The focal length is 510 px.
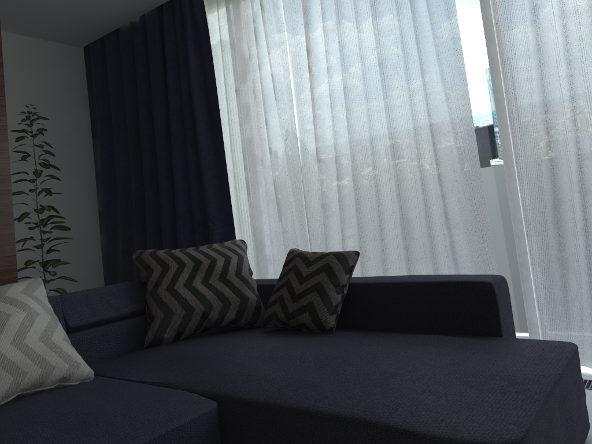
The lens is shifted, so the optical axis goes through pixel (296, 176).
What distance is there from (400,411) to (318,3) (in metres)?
2.55

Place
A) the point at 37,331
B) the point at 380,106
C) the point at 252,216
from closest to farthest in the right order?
1. the point at 37,331
2. the point at 380,106
3. the point at 252,216

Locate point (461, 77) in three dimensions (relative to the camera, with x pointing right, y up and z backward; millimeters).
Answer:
(848, 508, -2614)

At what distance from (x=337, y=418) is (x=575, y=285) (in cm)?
150

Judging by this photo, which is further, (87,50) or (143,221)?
(87,50)

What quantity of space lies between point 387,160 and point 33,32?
313cm

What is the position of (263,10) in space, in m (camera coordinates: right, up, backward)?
(-0.22, 1.11, -3.39)

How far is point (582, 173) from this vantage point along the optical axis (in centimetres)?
223

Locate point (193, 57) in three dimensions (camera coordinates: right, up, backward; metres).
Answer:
(-0.75, 0.87, -3.74)

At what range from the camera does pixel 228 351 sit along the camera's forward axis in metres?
1.94

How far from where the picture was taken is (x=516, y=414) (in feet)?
3.98

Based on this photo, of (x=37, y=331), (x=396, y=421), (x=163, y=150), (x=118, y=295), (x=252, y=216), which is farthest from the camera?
(x=163, y=150)

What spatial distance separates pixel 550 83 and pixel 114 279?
12.0ft

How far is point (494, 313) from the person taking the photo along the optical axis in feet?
6.22

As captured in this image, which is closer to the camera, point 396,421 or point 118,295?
point 396,421

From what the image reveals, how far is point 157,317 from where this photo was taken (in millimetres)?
2295

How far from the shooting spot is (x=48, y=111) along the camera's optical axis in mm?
4267

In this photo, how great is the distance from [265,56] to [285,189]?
0.90m

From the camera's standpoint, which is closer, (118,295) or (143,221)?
(118,295)

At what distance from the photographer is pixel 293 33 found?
3267mm

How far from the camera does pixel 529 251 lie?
238cm

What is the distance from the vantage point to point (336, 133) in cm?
308

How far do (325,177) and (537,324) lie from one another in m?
1.37
